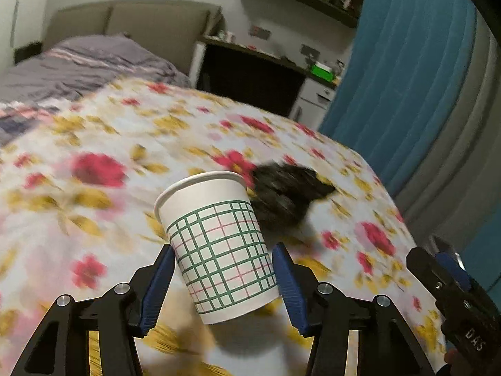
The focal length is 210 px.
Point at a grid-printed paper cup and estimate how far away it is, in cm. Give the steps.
Position in the image: (206, 215)
Edges: (176, 259), (260, 231)
Apparent size = sqrt((260 - 176)^2 + (259 - 231)^2) = 89 px
Physical size ≈ 4.8 cm
Distance from the camera = focal length * physical size / apparent size = 210 * 4.8 / 89 = 11.3 cm
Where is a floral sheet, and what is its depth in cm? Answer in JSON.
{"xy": [56, 217], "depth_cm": 15.7}
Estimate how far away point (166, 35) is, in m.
1.174
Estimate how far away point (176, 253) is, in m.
0.110
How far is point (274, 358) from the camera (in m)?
0.126
